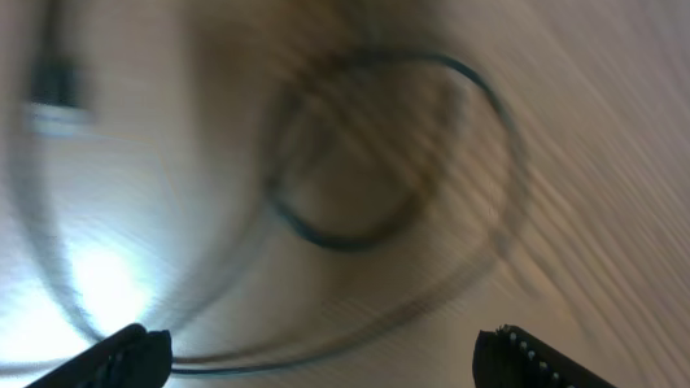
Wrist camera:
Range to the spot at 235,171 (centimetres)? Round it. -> About 22cm.
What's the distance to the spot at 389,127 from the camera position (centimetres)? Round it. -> About 25cm.
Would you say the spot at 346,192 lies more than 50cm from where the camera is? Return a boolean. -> False
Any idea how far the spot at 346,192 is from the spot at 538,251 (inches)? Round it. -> About 6in.
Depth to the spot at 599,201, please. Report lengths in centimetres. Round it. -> About 32cm.
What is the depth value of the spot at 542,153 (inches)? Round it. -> About 11in.
